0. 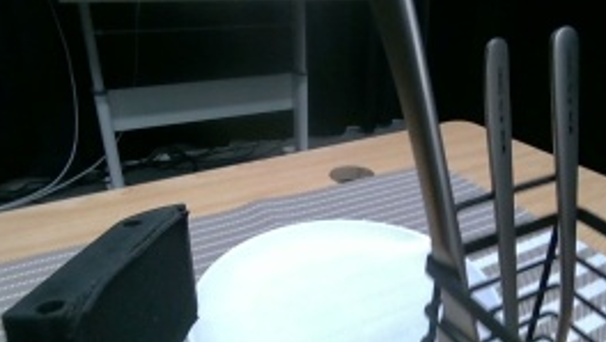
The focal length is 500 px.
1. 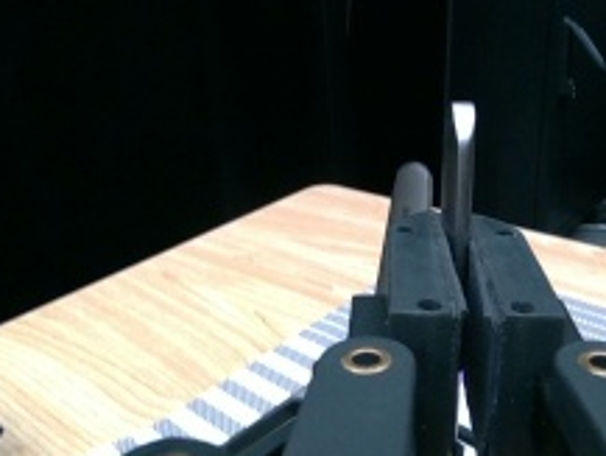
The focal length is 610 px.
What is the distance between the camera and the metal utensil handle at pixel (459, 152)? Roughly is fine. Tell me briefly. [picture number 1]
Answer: The camera is 0.09 metres from the metal utensil handle at pixel (459, 152).
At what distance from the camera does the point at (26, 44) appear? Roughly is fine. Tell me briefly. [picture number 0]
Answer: The point at (26, 44) sits about 1.78 metres away.
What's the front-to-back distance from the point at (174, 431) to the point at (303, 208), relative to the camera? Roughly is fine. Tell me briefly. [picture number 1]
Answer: 0.29 metres.
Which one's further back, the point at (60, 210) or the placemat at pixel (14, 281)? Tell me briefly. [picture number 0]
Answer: The point at (60, 210) is the more distant one.
